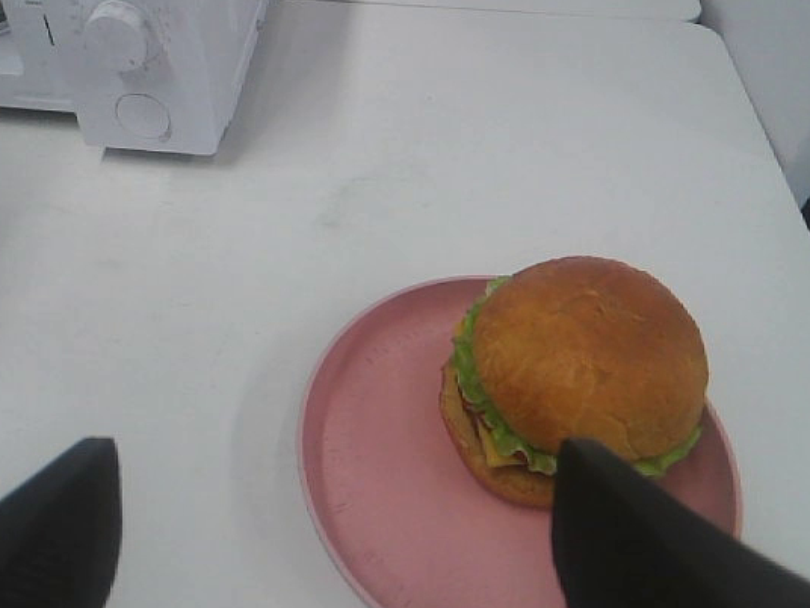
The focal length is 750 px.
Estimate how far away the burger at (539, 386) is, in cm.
34.6
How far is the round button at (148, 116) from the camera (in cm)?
51.5
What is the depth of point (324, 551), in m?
0.360
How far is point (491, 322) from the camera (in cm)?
34.2
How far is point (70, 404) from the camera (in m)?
0.411
